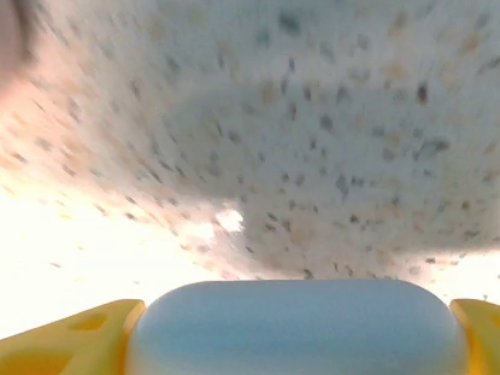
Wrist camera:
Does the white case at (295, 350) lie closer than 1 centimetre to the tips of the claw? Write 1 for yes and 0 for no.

0

